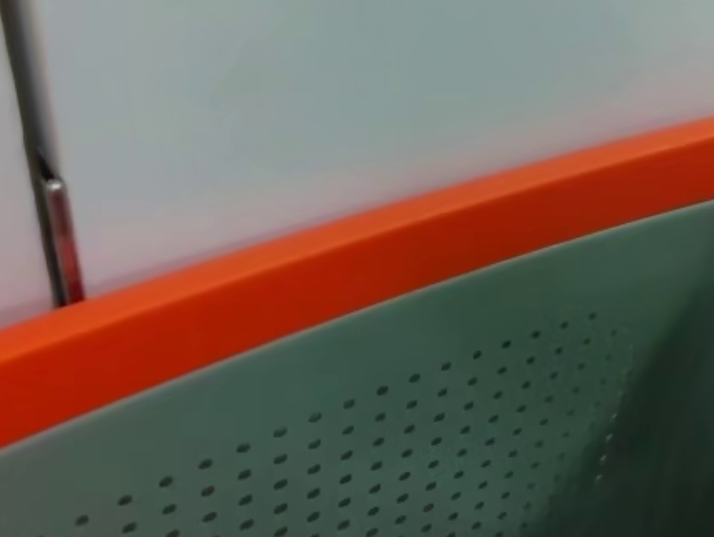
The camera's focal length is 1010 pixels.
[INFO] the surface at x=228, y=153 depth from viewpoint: 0.217 metres
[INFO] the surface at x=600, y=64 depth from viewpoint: 0.260 metres
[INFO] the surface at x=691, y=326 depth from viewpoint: 0.317 metres
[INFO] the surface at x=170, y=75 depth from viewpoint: 0.200 metres
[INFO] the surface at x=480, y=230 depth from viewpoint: 0.253 metres
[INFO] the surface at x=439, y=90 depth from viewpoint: 0.237 metres
